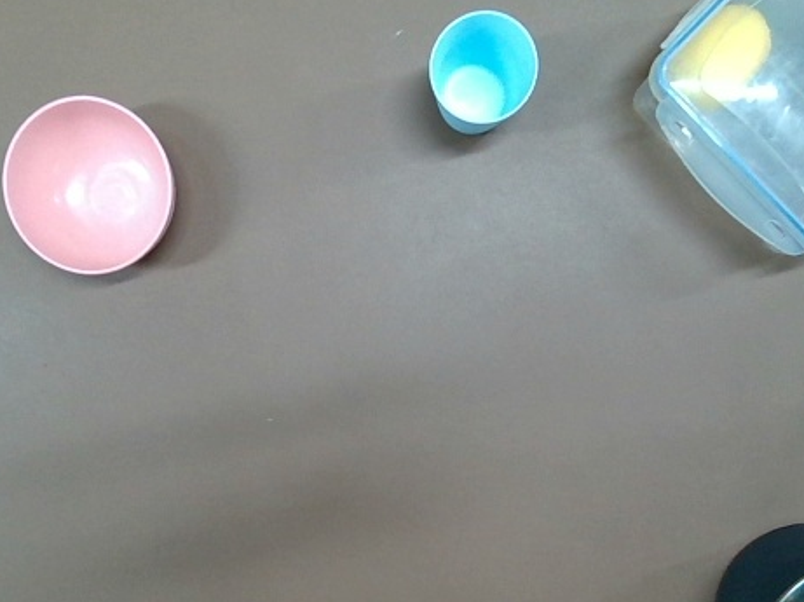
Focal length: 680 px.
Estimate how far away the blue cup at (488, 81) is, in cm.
51.0
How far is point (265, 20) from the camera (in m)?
0.551
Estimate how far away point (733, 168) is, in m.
0.481
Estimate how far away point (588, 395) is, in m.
0.584
